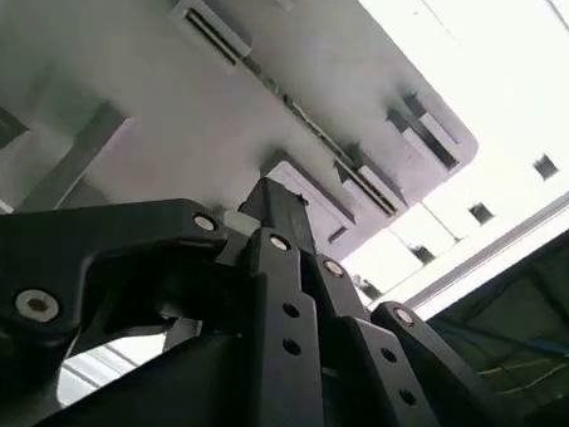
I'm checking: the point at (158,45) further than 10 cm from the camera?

yes

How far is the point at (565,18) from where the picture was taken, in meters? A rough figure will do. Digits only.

0.24

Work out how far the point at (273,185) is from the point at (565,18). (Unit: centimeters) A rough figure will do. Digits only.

18

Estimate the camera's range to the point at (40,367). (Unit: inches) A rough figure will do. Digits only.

3

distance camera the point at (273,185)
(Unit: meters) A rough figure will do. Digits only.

0.16

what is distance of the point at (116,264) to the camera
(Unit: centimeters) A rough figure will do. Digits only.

9

